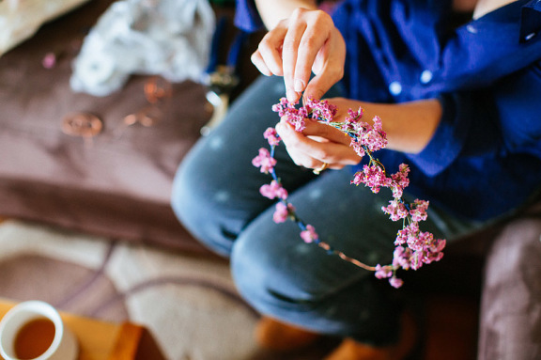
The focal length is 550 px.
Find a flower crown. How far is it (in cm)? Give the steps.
Position in the image: (370, 177)
Opposite edges: (272, 107), (430, 261)
Apparent span = √((430 - 272)² + (261 - 107)²) = 221 px
Physical span ≈ 19.0 cm
Depth = focal length × physical span / apparent span = 550 × 19.0 / 221 = 47.3 cm
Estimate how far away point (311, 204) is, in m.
0.652
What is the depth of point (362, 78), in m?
0.659
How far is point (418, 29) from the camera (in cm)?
62.7
